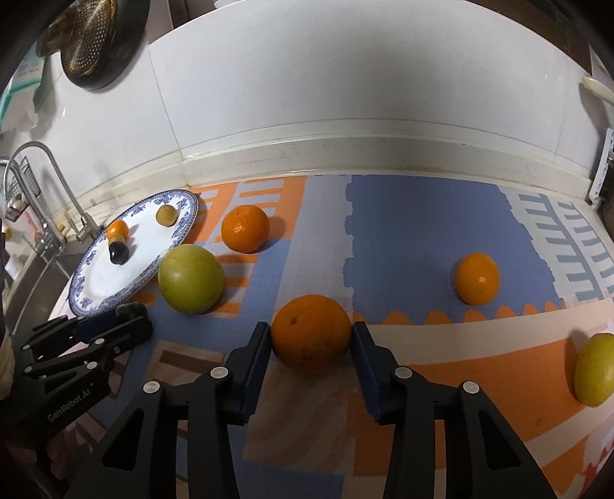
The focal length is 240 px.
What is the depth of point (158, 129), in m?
0.25
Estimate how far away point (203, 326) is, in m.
0.15
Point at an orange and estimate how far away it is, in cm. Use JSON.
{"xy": [311, 333], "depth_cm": 10.0}
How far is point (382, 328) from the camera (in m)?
0.13
